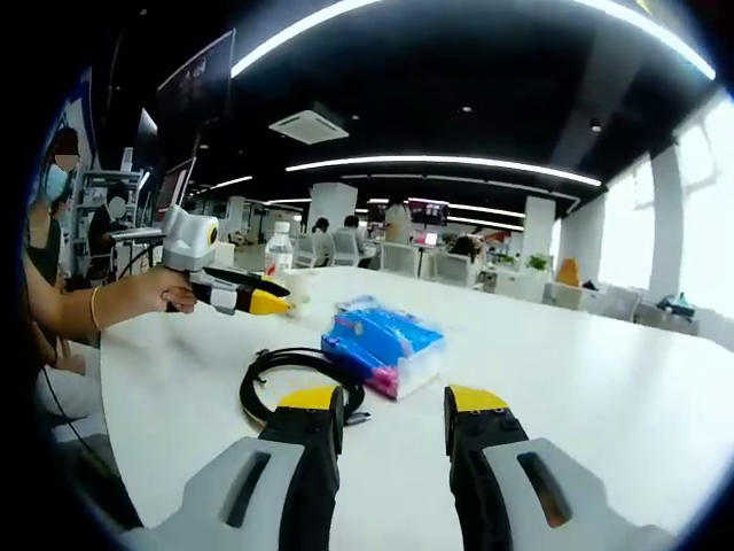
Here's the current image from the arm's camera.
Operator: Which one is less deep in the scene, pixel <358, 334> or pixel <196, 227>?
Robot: pixel <196, 227>
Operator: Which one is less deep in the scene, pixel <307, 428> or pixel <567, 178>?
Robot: pixel <307, 428>
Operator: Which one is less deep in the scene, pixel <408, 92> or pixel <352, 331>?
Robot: pixel <352, 331>
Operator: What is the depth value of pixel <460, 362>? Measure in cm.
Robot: 35.1
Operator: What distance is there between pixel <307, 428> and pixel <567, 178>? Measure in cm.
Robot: 475.4
